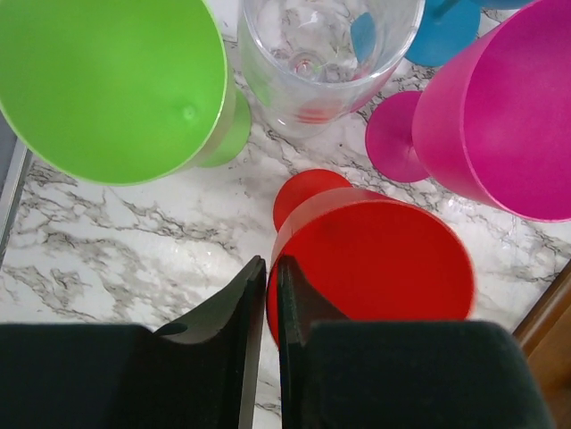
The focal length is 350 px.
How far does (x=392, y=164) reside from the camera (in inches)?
11.46

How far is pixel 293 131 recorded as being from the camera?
0.942 feet

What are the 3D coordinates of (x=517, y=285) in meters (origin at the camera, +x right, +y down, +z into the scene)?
(0.209, 0.060, 0.316)

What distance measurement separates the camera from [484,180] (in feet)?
0.640

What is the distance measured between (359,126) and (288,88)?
0.181 meters

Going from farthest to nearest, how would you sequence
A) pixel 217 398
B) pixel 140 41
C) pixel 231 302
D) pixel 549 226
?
pixel 549 226 > pixel 140 41 > pixel 231 302 > pixel 217 398

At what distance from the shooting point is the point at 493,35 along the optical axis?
12.2 cm

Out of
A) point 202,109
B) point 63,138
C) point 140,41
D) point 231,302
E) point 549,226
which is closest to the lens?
point 231,302

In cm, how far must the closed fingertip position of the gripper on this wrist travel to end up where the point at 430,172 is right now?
9.5

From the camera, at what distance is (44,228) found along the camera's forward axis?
0.966 ft

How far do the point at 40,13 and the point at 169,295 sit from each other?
230 millimetres

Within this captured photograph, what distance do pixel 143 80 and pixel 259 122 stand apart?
0.355 ft

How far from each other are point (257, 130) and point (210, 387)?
25.4 cm

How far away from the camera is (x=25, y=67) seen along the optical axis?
0.427ft

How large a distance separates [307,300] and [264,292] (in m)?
0.035

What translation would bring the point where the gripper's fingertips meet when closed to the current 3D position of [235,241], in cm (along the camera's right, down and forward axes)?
(-3.9, 0.1, 15.2)

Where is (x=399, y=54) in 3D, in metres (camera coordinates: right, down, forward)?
(0.035, -0.052, 0.111)

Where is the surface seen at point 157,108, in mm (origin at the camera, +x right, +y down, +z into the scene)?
(-81, -68, 215)

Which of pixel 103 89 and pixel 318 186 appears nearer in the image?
pixel 103 89

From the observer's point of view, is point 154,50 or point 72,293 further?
point 72,293

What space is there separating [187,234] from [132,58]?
0.509 ft

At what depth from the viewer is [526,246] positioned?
310 mm

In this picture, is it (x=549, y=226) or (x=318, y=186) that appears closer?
(x=318, y=186)

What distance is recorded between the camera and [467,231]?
30.7cm

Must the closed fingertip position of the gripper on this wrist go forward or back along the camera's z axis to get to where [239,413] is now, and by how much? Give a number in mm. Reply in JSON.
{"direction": "back", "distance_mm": 79}

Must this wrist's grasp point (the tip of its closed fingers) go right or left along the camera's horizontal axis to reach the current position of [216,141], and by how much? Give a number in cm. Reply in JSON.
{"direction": "left", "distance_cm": 2.3}

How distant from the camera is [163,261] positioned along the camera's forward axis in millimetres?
302
